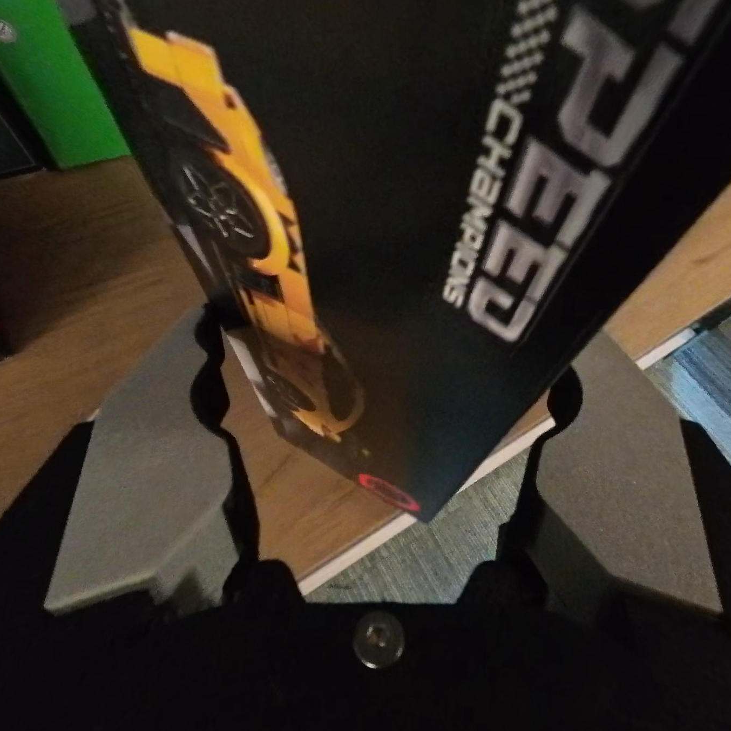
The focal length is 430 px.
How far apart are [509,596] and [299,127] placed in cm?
6.7

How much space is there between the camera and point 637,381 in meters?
0.091

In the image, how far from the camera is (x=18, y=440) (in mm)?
234

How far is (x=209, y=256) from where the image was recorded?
97 millimetres

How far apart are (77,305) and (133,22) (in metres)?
0.257

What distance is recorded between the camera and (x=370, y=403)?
120 mm

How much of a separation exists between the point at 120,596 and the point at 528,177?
7.5 centimetres

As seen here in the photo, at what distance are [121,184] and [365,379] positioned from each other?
11.76 inches

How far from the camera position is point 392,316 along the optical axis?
82 mm

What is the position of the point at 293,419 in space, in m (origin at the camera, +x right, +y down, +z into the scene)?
(-0.027, 0.019, 0.167)

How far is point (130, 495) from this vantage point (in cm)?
7.6

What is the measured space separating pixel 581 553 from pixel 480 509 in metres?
0.876

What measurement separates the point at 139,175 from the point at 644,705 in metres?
0.377

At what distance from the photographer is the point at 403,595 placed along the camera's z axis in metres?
0.809

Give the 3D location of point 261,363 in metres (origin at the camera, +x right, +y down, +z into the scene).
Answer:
(-0.031, -0.001, 0.135)

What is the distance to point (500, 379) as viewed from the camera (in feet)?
0.267

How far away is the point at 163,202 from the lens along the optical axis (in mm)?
90

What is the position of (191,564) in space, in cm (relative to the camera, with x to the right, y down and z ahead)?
(-2.5, 2.9, 6.8)
